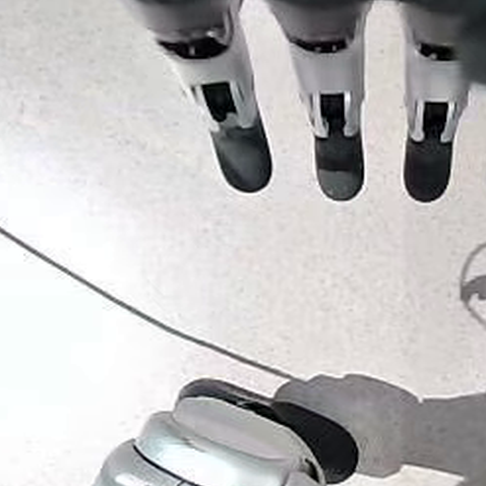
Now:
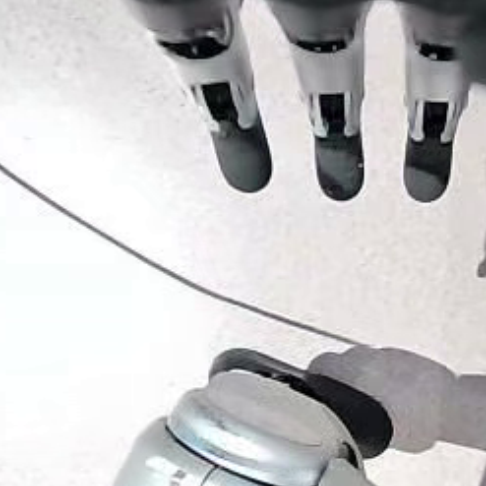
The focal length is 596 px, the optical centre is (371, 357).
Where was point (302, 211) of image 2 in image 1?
[263, 246]
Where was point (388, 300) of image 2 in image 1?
[351, 328]
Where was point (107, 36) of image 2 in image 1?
[69, 85]
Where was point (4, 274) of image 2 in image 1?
out of view
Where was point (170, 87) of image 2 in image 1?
[132, 132]
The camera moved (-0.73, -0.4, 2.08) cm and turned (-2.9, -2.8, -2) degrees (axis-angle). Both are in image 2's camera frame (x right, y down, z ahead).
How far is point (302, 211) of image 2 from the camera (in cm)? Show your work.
Same point in image 1: (263, 246)
Lens distortion: small
Corrected for the turn = (263, 246) rotated by (2.9, 2.8, 2) degrees = (296, 212)
Parallax in x = 296 - 302 = -6 px, too small to triangulate
Depth ≈ 61.0 cm
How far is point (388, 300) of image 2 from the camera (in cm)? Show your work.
Same point in image 1: (351, 328)
Lens distortion: small
Corrected for the turn = (351, 328) rotated by (2.9, 2.8, 2) degrees = (382, 298)
Parallax in x = 382 - 388 = -6 px, too small to triangulate
Depth ≈ 63.1 cm
